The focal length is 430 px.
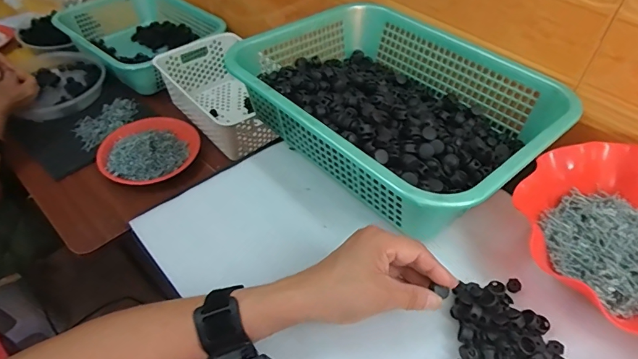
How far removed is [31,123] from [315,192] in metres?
0.77

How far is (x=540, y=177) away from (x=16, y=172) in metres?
0.96

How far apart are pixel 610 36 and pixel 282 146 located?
410mm

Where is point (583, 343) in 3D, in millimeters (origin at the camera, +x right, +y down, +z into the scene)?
(248, 154, 394)

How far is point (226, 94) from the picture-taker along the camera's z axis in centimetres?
107.8

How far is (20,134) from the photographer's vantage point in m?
0.89

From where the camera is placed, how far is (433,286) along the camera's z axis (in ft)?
1.26

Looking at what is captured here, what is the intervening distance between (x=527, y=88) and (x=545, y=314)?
298 millimetres

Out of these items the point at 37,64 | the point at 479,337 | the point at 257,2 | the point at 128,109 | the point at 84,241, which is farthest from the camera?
the point at 257,2

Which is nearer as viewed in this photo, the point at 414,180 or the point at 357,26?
the point at 414,180

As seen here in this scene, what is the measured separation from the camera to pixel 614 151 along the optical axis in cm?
48.9

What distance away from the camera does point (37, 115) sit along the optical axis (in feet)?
3.15

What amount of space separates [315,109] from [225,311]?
0.25 metres

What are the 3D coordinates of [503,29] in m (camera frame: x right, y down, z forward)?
(0.245, -0.199, 0.567)

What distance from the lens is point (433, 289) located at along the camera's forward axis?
15.07 inches

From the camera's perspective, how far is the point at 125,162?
0.83 meters

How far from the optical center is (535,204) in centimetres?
48.5

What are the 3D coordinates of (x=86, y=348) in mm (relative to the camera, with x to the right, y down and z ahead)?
(-181, 132, 331)

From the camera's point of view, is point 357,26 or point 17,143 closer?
point 357,26

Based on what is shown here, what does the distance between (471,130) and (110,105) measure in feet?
2.71

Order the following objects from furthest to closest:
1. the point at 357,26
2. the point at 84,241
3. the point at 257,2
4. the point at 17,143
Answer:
1. the point at 257,2
2. the point at 17,143
3. the point at 84,241
4. the point at 357,26

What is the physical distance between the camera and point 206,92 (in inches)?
42.00

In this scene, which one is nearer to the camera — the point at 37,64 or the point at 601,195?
the point at 601,195
